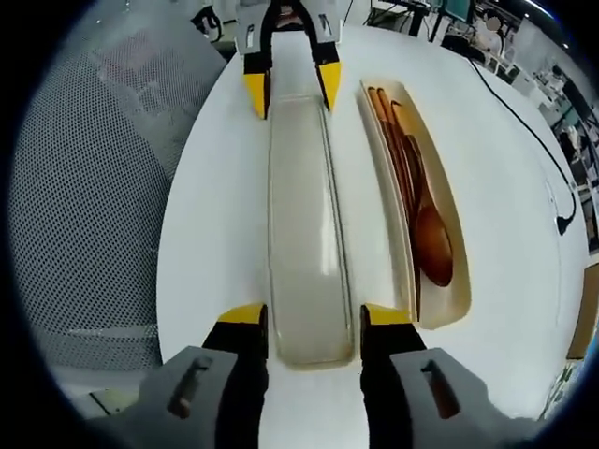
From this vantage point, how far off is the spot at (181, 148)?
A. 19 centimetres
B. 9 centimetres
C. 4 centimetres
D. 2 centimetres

A. 19 centimetres

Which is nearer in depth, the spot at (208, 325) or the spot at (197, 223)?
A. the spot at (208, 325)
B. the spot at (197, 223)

A. the spot at (208, 325)

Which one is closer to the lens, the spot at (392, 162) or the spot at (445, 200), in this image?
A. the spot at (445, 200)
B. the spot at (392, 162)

A. the spot at (445, 200)

